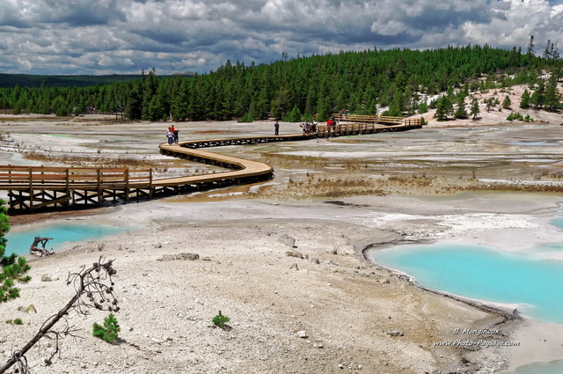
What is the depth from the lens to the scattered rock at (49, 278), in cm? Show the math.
Edge pixels: (41, 278), (59, 278)
Real size across the line of sight ~ 41.4 cm
Apparent size = 59 - 41 = 18 px
Focal length ~ 540 px
Distance = focal length * real size / apparent size = 540 * 41.4 / 18 = 1242.0 cm
